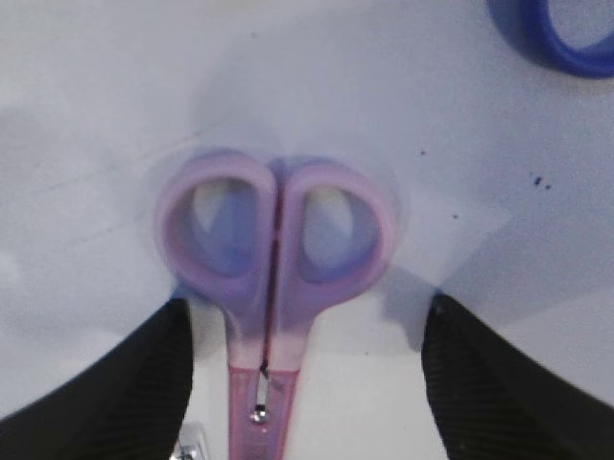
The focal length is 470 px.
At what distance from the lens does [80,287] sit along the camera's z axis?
0.374ft

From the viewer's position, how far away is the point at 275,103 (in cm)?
9.5

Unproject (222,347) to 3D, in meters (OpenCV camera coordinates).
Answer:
(-0.022, 0.035, 0.122)

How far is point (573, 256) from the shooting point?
0.370 ft

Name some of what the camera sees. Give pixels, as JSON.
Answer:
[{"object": "ring", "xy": [571, 39]}]

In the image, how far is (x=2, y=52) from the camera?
0.090 meters

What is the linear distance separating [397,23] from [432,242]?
49 mm

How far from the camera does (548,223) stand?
10.9cm

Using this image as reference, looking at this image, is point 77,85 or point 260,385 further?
point 260,385

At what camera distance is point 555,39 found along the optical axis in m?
0.087

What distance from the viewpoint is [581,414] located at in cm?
6.9

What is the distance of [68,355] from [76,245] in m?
0.034

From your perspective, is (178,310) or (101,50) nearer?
(101,50)

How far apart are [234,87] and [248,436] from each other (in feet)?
0.313

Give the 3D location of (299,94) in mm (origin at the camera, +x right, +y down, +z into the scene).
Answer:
(-2, -24, 94)

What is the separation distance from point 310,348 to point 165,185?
57mm

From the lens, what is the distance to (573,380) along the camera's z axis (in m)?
0.131

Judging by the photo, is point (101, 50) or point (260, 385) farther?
point (260, 385)
